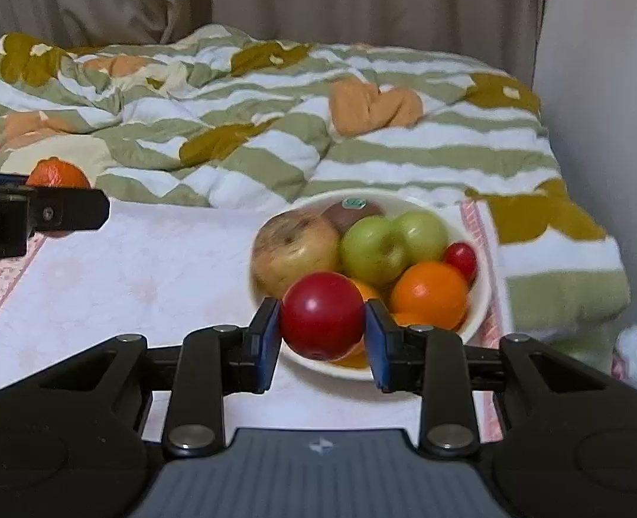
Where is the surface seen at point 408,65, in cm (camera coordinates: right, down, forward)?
(25.2, -53.1, 112.4)

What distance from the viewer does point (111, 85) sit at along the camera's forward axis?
1.045 meters

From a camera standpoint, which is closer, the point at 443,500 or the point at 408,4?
the point at 443,500

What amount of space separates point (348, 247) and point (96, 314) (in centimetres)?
23.3

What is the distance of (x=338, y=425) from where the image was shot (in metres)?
0.295

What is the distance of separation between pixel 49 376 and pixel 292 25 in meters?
1.522

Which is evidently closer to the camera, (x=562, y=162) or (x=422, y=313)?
(x=422, y=313)

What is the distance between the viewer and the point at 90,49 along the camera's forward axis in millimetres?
1253

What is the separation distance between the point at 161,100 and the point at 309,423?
88.3 cm

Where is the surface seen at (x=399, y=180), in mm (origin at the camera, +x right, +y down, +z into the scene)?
(147, -141, 782)

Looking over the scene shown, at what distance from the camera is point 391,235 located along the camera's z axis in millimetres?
320

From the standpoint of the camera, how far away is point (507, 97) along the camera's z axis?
3.209ft

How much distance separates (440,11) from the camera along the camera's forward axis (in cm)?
124.7

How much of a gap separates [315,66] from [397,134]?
368mm

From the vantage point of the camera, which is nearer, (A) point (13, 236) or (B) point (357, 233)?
(A) point (13, 236)

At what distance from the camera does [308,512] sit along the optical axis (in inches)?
1.86

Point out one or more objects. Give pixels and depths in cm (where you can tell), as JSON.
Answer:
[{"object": "kiwi", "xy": [352, 210]}, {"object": "brownish apple", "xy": [296, 249], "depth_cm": 32.8}, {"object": "bowl", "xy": [482, 302], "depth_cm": 32.2}, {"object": "small red fruit", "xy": [461, 258], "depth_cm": 34.2}, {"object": "rumpled striped quilt", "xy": [254, 125]}, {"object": "red plum-like fruit", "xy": [322, 323], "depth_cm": 13.3}]

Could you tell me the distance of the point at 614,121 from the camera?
2.527 feet
